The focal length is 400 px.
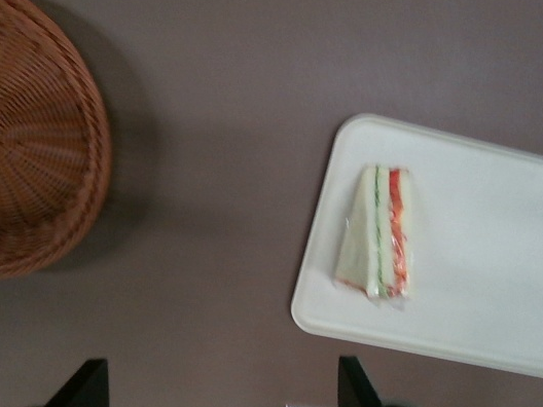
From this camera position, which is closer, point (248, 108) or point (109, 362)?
point (248, 108)

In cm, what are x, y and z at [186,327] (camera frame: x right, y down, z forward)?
(-10.4, 15.3, 49.2)

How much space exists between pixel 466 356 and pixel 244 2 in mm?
489

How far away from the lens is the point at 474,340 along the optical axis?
0.49 meters

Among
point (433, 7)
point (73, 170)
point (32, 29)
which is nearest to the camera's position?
point (32, 29)

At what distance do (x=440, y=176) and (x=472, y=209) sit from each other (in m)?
0.06

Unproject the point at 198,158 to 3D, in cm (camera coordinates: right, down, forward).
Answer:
(-7.9, -4.9, 43.7)

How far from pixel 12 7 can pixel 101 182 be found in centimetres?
16.6

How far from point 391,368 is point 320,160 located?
284mm

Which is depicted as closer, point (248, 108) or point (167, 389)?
point (248, 108)

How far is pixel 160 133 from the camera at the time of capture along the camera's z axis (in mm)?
429

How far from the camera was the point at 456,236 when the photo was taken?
1.490 feet

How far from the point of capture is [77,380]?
12.1cm

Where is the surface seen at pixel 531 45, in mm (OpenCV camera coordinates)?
(266, -162, 401)

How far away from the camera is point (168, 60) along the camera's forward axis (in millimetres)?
410

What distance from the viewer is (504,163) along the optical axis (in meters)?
0.43

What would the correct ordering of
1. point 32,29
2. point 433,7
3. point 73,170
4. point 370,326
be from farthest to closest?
point 370,326 → point 73,170 → point 433,7 → point 32,29

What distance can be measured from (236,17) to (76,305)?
1.242ft

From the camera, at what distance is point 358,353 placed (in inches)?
19.60

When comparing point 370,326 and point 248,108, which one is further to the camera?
point 370,326

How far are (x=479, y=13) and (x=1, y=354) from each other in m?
0.68

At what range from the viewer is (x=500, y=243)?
0.46 metres

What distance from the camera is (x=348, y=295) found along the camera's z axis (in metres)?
0.47
